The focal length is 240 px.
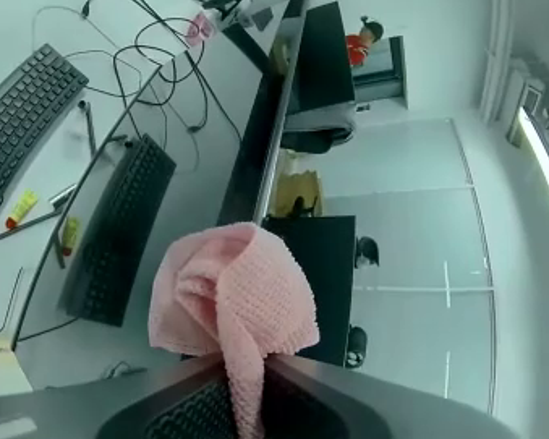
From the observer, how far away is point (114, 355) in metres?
0.422

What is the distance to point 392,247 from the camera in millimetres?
2437

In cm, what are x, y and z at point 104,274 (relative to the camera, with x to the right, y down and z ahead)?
(-34.5, 10.9, 42.4)

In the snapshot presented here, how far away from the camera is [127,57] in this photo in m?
0.503

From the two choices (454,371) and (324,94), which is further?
(454,371)

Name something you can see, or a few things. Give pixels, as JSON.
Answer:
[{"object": "monitor", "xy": [269, 136]}, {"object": "cloth", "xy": [235, 297]}]

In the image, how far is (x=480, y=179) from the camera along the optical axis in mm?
2351

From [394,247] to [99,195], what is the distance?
8.490 feet

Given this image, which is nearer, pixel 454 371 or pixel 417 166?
pixel 454 371

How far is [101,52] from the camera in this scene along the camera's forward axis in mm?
439

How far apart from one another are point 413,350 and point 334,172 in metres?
2.261

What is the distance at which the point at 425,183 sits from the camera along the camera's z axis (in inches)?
103.03

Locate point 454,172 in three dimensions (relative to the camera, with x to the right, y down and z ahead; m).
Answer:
(2.107, -0.568, 2.527)

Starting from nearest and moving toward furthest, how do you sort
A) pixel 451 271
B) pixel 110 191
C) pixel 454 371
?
pixel 110 191 < pixel 454 371 < pixel 451 271

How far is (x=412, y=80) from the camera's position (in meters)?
2.776

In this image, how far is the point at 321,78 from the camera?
35.84 inches

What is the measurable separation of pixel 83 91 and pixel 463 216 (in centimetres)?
305.2

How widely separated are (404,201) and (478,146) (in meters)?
1.279
